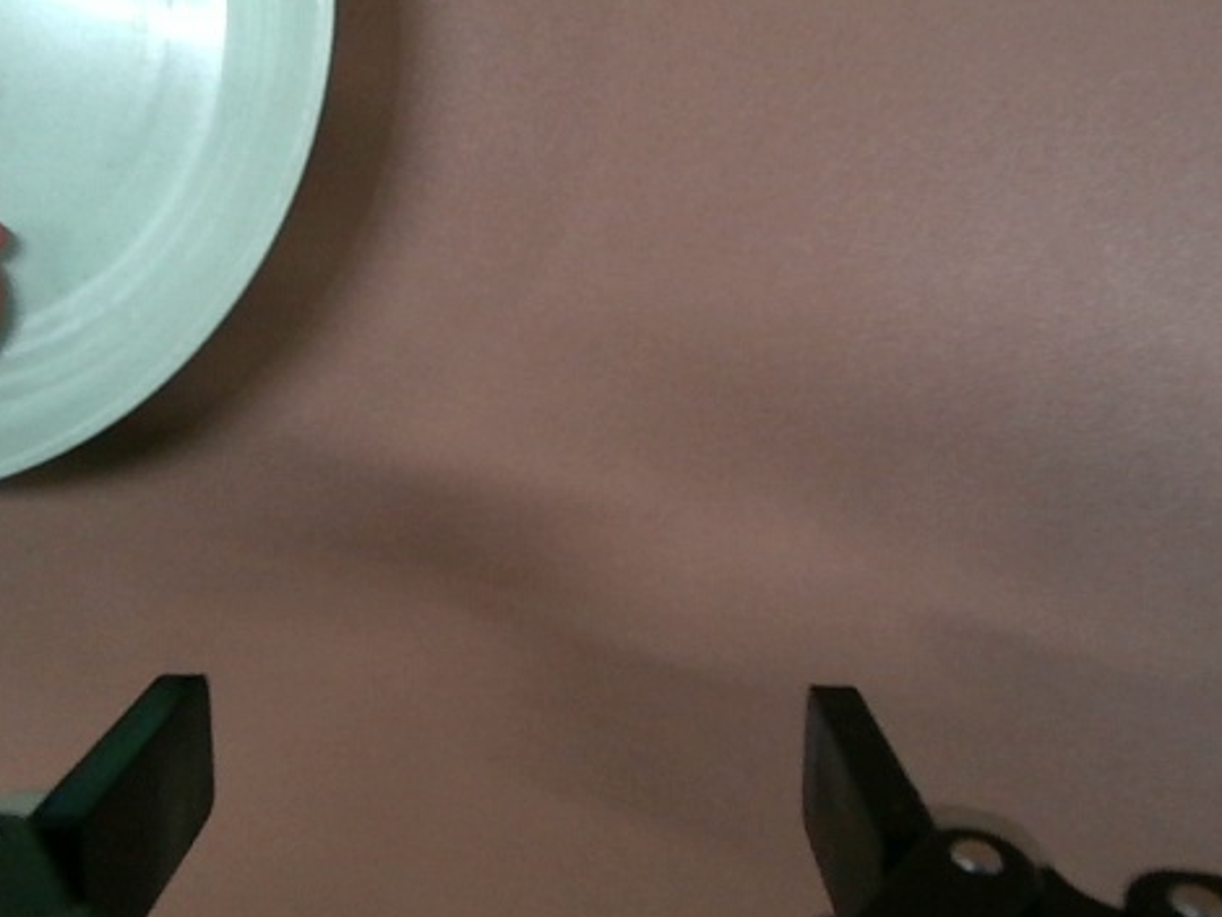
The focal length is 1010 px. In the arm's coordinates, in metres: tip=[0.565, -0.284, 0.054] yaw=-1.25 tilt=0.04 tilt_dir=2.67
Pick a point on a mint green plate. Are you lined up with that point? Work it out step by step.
Mint green plate: pixel (290, 27)
Going straight down, the gripper lands at: (534, 604)
Error right in the image ≈ -0.040 m
Error up in the image ≈ 0.120 m
Image right, in the arm's axes = (cos(yaw), sin(yaw)) = (cos(-1.25), sin(-1.25)) = (0.315, -0.949)
Image up, in the arm's axes = (-sin(yaw), cos(yaw)) = (0.949, 0.315)
Move = error right * image right + error up * image up = -0.040 * (0.315, -0.949) + 0.120 * (0.949, 0.315) = (0.101, 0.076) m
Target = tip + move = (0.565, -0.284) + (0.101, 0.076) = (0.666, -0.208) m
Length of the move = sqrt(0.101^2 + 0.076^2) = 0.126 m
Lined up (within 0.02 m)? 0.126 >= 0.02, so no
